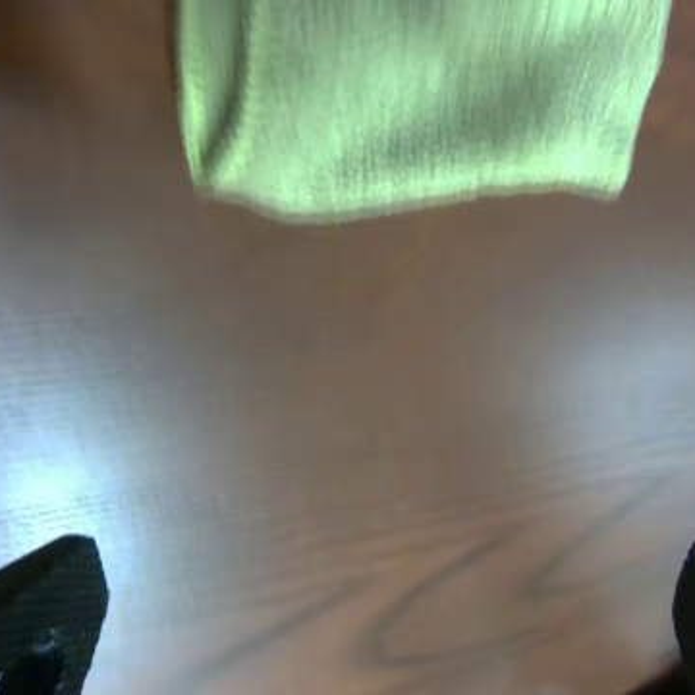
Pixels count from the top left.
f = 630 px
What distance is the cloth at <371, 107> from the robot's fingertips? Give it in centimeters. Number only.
13.0
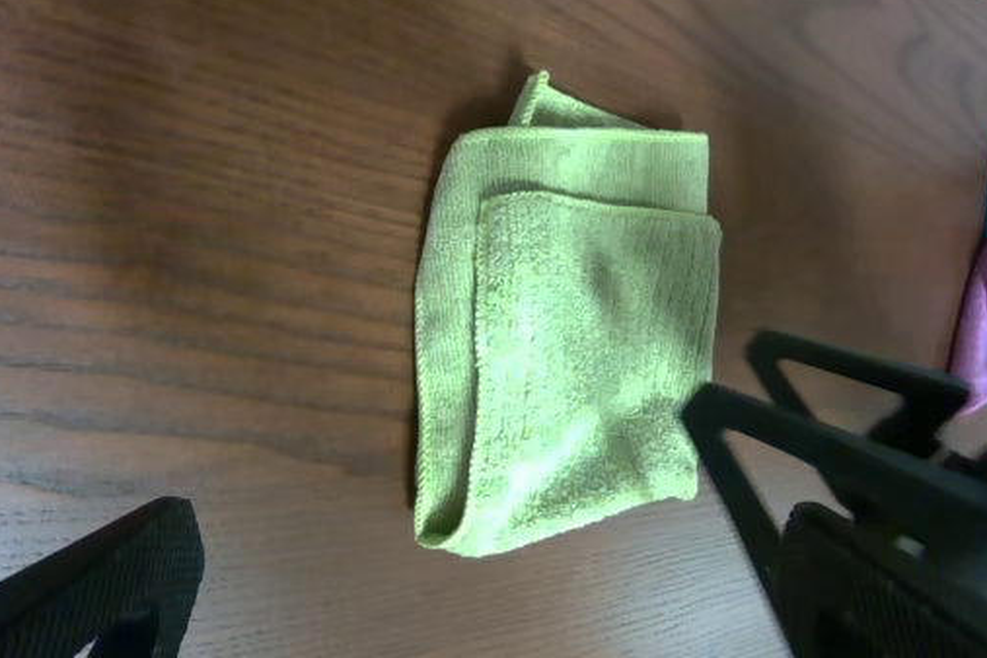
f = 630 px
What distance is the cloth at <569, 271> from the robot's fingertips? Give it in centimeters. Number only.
17.9
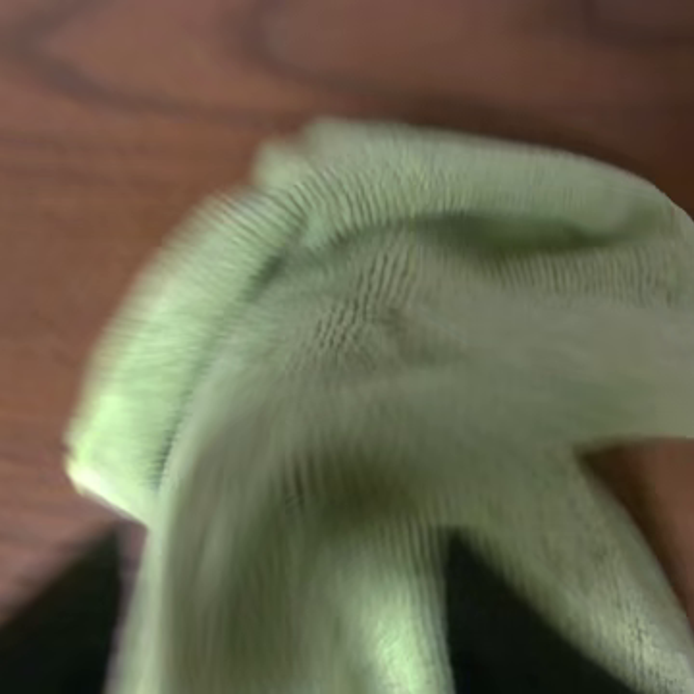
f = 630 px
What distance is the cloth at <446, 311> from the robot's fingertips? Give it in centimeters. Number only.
11.0
